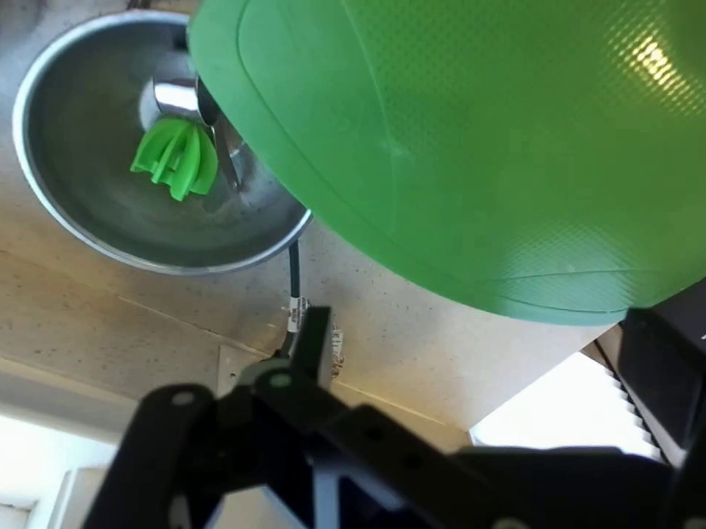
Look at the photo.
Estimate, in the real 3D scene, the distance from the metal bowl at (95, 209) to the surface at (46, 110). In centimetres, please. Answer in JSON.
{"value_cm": 7.6}

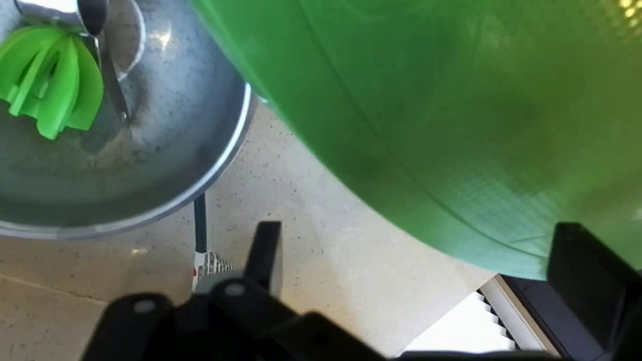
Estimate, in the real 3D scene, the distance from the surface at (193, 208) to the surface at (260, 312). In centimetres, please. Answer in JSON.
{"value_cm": 31.1}

